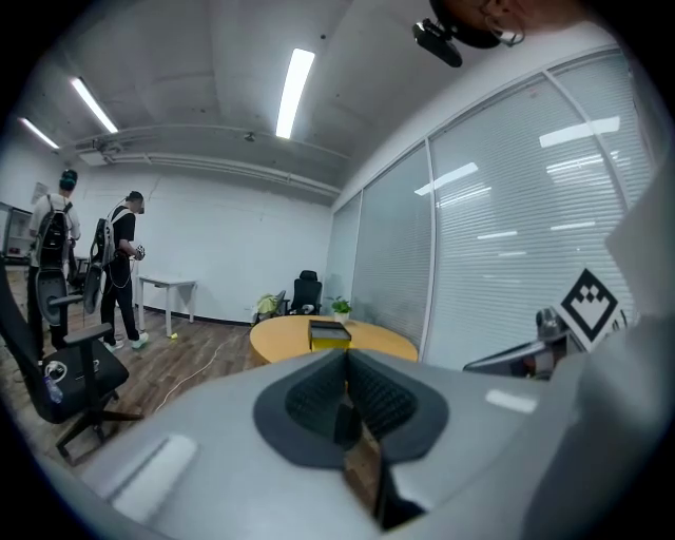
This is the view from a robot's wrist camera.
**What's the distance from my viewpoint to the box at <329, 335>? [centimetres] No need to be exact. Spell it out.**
Seventy-five centimetres.

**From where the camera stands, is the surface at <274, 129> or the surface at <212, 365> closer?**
The surface at <212, 365>.

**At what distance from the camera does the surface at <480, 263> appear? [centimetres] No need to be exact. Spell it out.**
Sixty-nine centimetres.

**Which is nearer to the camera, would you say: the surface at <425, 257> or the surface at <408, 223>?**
The surface at <425, 257>.

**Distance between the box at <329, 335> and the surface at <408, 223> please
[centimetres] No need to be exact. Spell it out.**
One hundred four centimetres.

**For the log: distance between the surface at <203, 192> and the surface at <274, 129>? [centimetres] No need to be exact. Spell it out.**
One hundred seventy-four centimetres.

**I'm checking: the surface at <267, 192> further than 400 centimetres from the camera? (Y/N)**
N.

